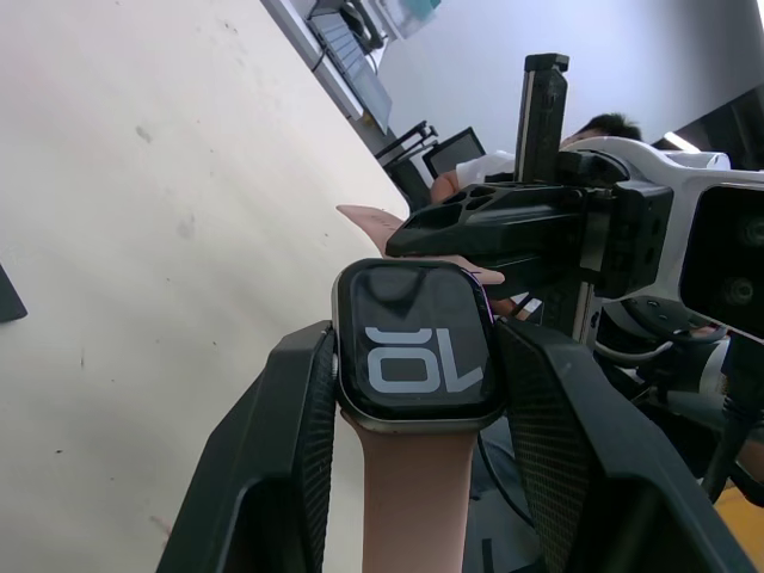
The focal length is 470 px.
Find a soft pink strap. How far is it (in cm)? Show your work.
Position in the image: (418, 474)
Endpoints: (365, 498), (467, 507)
Size in pixels = √((467 - 365)² + (507 - 498)²) = 102 px
Actual size ≈ 2.0 cm
Distance = focal length × actual size / size in pixels = 470 × 2.0 / 102 = 9.2 cm
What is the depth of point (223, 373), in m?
0.198
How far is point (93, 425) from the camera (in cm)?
14.3
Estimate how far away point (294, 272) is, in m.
0.281
